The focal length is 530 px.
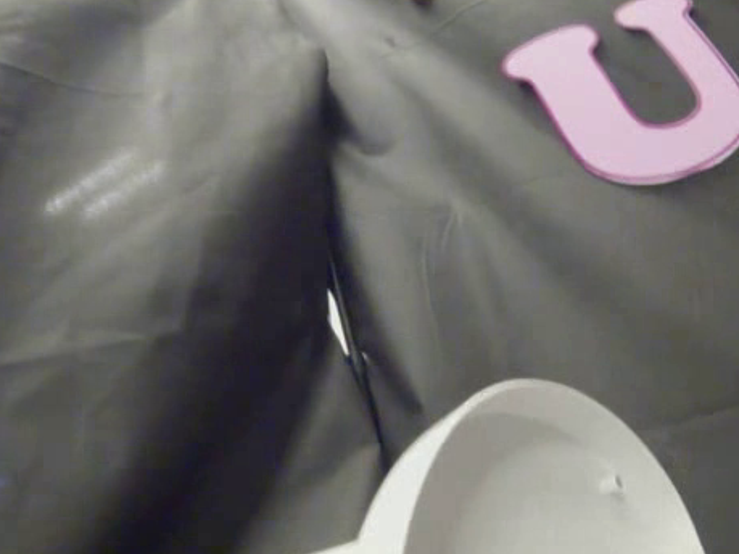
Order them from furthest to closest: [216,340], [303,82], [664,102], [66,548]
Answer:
[303,82] → [664,102] → [216,340] → [66,548]

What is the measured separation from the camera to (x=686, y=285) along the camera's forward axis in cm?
52.1

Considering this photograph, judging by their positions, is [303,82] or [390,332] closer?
[390,332]

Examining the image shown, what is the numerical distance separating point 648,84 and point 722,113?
10.6 centimetres

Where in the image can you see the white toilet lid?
(562,530)

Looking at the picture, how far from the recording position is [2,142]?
0.45 meters

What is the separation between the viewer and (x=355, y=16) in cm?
86.9

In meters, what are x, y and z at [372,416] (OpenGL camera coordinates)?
(0.004, -0.200, -0.641)

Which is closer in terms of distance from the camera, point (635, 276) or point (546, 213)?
point (635, 276)

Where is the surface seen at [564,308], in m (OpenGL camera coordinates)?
(0.228, -0.036, -0.591)

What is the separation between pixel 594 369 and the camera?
0.55 metres

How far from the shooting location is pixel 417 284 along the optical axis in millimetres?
682

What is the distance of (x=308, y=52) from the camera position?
2.790ft

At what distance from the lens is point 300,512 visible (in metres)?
0.47

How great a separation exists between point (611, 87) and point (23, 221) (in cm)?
70.5

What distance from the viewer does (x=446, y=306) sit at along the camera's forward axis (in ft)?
2.15

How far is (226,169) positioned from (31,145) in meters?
0.23

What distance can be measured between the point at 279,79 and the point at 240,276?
0.41 metres
